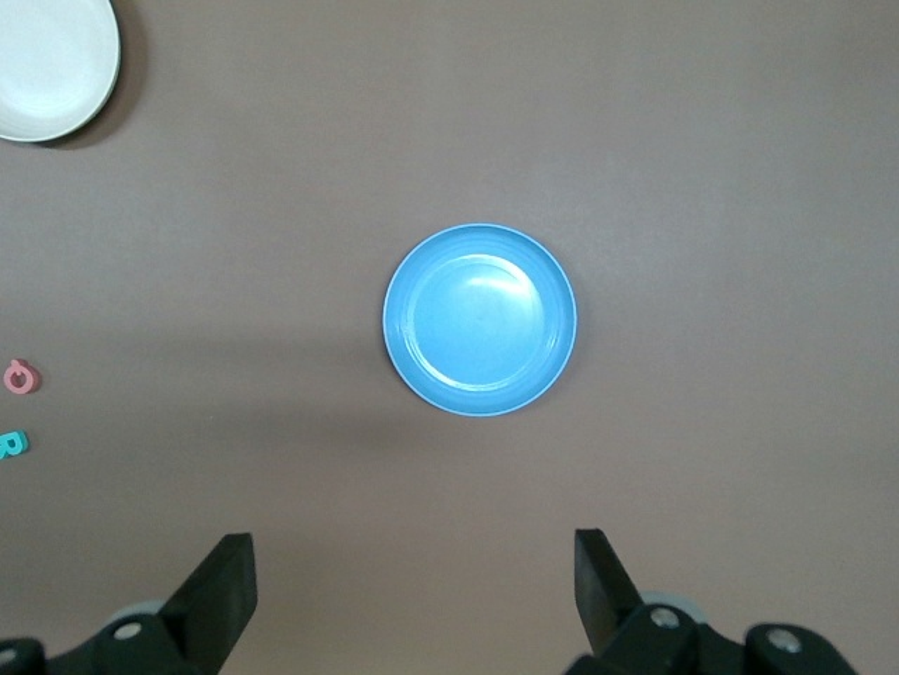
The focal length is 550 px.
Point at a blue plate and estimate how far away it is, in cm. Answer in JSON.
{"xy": [479, 321], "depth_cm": 57.3}
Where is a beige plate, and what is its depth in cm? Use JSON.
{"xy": [49, 65], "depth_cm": 56.3}
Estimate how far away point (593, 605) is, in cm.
13.1
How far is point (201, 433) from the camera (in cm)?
60.2
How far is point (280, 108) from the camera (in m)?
0.564
